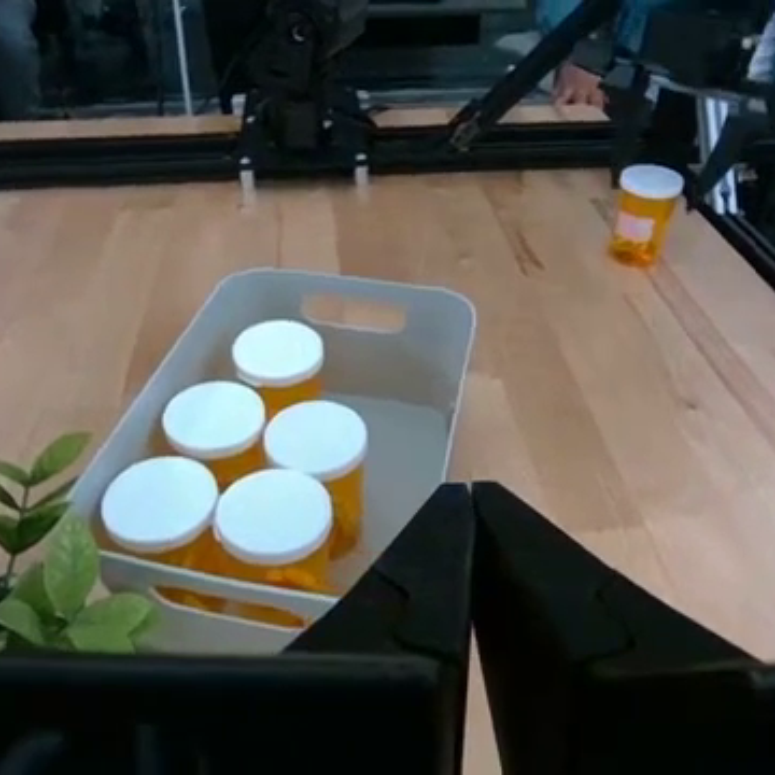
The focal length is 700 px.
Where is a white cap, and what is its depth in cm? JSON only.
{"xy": [274, 515], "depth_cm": 25.2}
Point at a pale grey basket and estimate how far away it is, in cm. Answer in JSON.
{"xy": [392, 326], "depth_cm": 39.9}
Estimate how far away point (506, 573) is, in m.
0.078
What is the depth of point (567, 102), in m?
0.739
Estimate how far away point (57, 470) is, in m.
0.249
